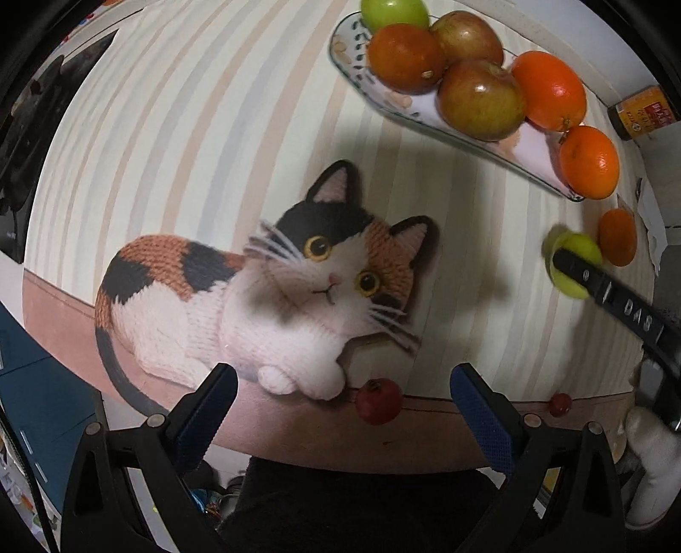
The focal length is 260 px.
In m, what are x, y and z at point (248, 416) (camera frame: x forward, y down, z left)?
(0.166, 0.093, 0.068)

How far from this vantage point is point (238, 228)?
6.25 inches

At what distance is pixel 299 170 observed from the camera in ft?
0.52

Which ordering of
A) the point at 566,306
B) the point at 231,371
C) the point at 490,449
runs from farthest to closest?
the point at 566,306 → the point at 231,371 → the point at 490,449

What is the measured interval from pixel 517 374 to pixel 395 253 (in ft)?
0.49

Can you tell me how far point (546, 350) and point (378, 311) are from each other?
16.7 cm

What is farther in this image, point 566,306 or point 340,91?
point 566,306

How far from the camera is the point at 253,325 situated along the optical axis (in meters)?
0.16

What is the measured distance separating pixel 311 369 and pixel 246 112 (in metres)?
0.19

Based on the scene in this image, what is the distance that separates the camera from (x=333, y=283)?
0.16m

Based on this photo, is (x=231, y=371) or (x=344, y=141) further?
(x=344, y=141)

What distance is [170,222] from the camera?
155 millimetres

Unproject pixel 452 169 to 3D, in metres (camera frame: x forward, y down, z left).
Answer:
(0.164, -0.087, -0.080)

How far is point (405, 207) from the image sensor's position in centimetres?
16.4

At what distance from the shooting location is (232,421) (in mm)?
166

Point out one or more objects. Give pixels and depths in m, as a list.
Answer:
- printed cat [271, 293]: 0.162 m

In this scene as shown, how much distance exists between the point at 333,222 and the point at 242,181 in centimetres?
6.9

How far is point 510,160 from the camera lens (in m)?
0.14
